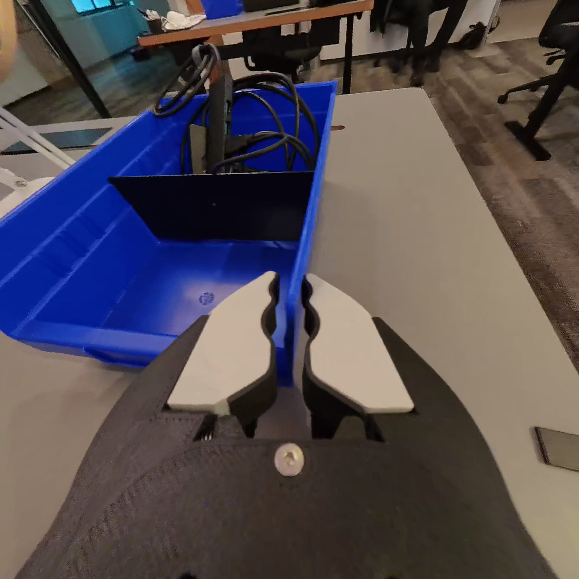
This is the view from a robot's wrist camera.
From this vantage point, how far off is the hub bin at pixel 62,238?
Answer: ~7.7 inches
which of pixel 539,63 and pixel 574,213 does the camera see from farther away
Answer: pixel 539,63
Distance of pixel 210,351 from the lens?
Answer: ~3.1 inches
In three-dimensional space, how far apart are the hub bin at pixel 62,238 and pixel 574,213?
Answer: ~79.7 inches
